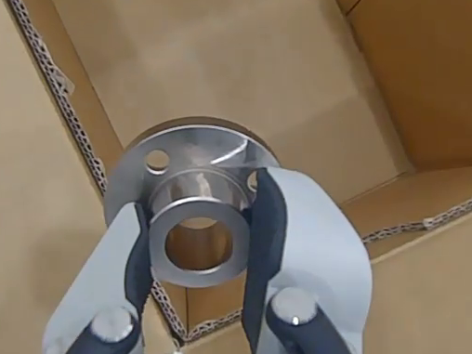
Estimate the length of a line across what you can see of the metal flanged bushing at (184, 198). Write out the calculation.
Actual span ≈ 5.1 cm
Opposite edges: (159, 279), (209, 119)
Span in pixels = √((209 − 159)² + (279 − 119)²) = 168 px
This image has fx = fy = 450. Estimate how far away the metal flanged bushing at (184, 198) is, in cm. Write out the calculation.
Distance from the camera = focal length × actual span ÷ span in pixels = 450 × 5.1 ÷ 168 = 13.7 cm
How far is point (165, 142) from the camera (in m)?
0.126
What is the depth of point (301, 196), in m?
0.111
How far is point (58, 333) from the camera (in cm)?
9.1
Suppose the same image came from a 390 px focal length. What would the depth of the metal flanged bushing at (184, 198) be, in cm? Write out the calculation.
Distance from the camera = focal length × actual span ÷ span in pixels = 390 × 5.1 ÷ 168 = 11.8 cm
